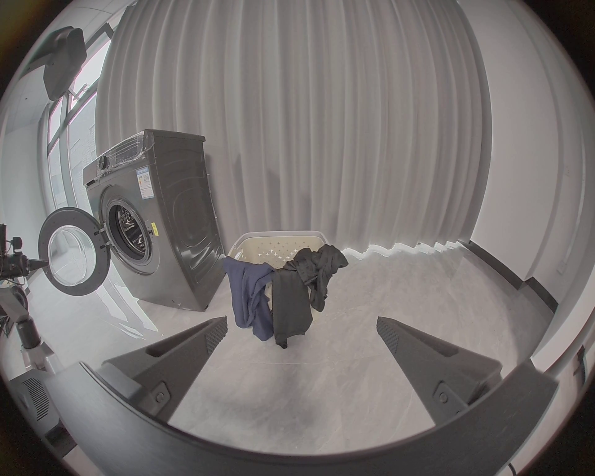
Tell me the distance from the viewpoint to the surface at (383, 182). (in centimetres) Roughly 96.3 cm
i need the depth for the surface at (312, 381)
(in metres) Roughly 0.455 m
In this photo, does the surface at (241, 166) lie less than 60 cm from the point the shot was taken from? Nope
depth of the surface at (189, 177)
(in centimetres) Roughly 62.6 cm
